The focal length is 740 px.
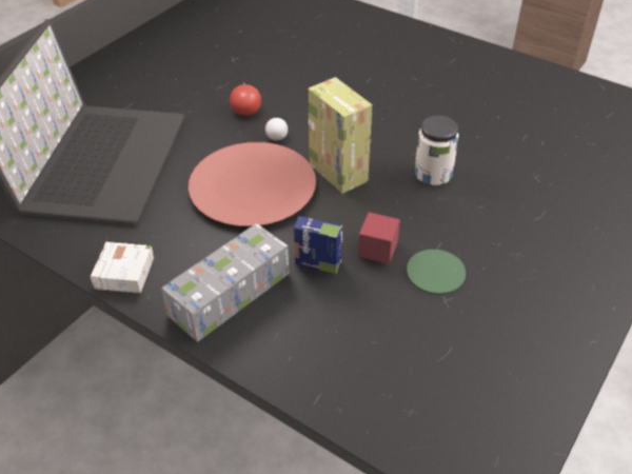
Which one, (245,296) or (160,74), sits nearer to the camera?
(245,296)

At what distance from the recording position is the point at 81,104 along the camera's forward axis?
1.509 metres

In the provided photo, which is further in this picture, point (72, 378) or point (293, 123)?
point (72, 378)

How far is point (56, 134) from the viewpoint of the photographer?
1.415m

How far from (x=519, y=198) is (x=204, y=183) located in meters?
0.572

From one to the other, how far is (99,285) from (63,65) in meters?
0.507

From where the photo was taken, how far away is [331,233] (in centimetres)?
115.2

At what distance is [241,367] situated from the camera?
1079 mm

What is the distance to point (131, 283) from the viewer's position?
1.167 m

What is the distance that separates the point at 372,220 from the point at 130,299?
0.409 meters

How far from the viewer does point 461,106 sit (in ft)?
5.033

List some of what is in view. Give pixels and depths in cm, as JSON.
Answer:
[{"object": "coaster", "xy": [436, 272], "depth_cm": 120.2}, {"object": "ball", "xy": [276, 129], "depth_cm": 142.5}, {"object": "box", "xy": [225, 281], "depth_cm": 110.8}, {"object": "jar", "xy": [436, 150], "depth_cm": 129.5}]

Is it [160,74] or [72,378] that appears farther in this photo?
[72,378]

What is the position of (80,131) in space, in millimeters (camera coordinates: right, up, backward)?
(-464, 209, -1461)

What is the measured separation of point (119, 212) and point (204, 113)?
33.1 centimetres

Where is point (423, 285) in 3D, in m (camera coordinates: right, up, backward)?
(0.173, -0.078, -1.182)

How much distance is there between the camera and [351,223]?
1.289 metres

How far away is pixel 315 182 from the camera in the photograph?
1345mm
